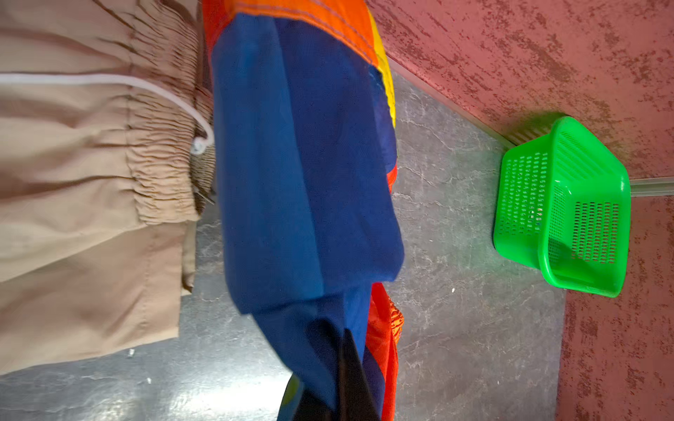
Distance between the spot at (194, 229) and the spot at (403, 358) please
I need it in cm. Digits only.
32.6
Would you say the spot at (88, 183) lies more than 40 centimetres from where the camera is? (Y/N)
N
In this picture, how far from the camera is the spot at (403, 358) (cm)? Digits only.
35.1
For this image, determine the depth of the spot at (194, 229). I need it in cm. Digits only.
22.7
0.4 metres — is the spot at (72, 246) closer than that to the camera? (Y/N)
Y
